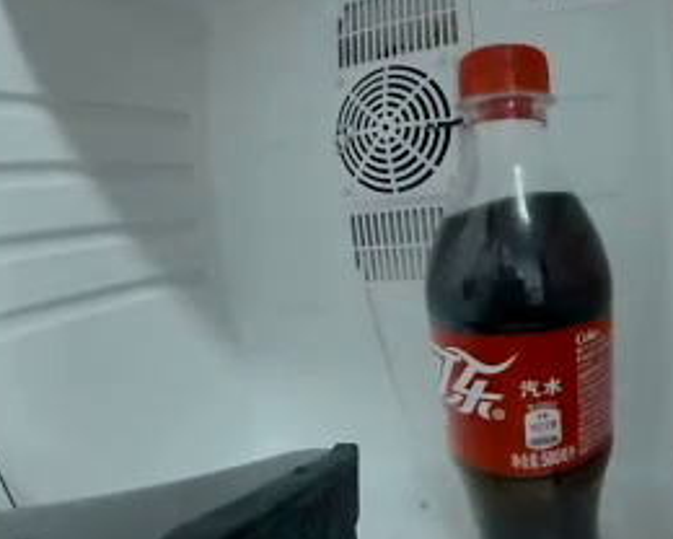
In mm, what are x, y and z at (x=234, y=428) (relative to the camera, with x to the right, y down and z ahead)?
(-98, 141, 367)

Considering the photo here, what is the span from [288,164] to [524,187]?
22.6 cm

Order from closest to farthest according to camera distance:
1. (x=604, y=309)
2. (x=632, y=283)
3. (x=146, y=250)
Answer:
(x=604, y=309)
(x=632, y=283)
(x=146, y=250)

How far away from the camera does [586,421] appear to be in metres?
0.093

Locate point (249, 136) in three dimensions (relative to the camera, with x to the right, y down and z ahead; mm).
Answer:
(-72, -102, 318)

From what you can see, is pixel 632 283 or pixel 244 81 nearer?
pixel 632 283

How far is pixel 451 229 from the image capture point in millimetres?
115

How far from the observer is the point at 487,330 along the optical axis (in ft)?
0.326

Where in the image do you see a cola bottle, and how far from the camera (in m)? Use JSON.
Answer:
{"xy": [518, 371], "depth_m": 0.096}

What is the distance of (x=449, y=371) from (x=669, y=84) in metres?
0.192

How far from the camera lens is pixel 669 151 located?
150mm

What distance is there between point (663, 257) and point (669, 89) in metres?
0.097

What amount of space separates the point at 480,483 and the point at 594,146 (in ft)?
0.593

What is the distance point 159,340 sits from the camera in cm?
31.8

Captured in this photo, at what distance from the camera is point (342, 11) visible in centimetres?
25.6

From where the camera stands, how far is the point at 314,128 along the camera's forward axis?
282 millimetres

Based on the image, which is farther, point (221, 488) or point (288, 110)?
point (288, 110)

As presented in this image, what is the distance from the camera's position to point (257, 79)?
1.005 feet
